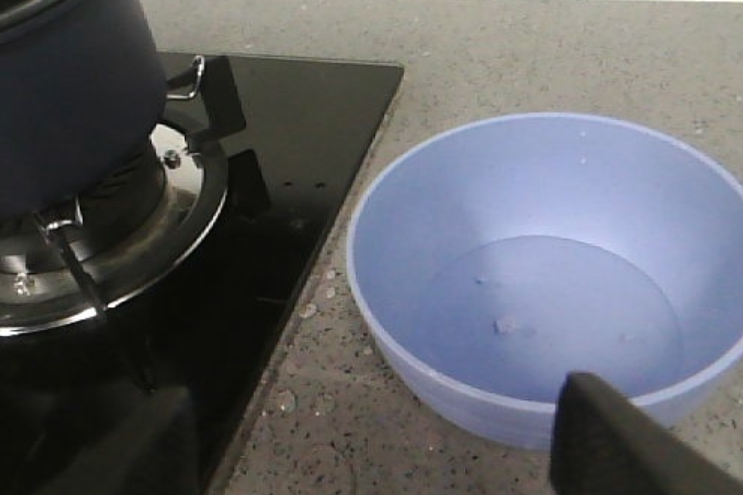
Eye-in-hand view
1. If the image were cropped to keep only x >= width / 2, would the part of the lighter blue bowl at 530,249 be cut out?
no
2. Suppose a robot must pull the lighter blue bowl at 530,249, not push it, so it ends up further off-centre in the image. Which side of the lighter blue bowl at 530,249 should the gripper hold, right or left?
right
